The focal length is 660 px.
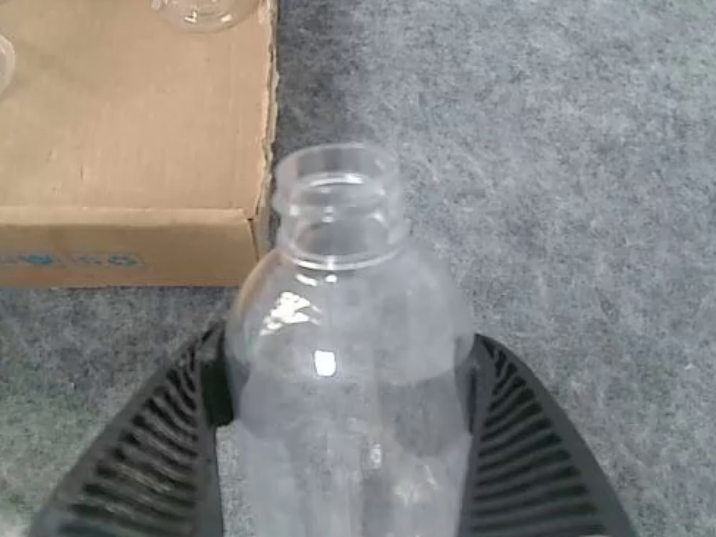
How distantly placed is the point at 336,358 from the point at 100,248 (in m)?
0.100

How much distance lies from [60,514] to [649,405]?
0.182 m

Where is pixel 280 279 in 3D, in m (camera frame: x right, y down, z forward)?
(-0.014, 0.002, 0.121)

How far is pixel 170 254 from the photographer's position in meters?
0.191

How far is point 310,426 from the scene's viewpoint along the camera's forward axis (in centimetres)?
12.1

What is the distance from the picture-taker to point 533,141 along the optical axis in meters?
0.247

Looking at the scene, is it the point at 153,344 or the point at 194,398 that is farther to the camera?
the point at 153,344

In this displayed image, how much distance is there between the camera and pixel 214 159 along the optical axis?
0.787ft

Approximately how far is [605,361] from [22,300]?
19.1 centimetres

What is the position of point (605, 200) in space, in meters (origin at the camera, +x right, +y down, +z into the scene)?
(0.091, -0.025, 0.239)

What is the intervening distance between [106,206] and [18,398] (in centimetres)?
6.7

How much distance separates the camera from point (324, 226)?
118 mm

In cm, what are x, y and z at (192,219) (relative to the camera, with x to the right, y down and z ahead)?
(-4.2, -1.3, 17.0)

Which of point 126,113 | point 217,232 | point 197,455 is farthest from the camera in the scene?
point 126,113

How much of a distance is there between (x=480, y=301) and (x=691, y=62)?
0.459ft

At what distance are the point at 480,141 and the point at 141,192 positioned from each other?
0.407 feet

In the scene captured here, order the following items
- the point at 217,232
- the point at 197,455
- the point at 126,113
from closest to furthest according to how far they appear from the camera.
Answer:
the point at 197,455, the point at 217,232, the point at 126,113

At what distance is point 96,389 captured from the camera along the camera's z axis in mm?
210

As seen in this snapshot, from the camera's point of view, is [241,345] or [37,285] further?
[37,285]

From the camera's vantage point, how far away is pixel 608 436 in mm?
209

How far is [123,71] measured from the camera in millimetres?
251

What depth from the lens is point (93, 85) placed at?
24.9 cm

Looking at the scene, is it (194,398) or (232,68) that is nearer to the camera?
(194,398)
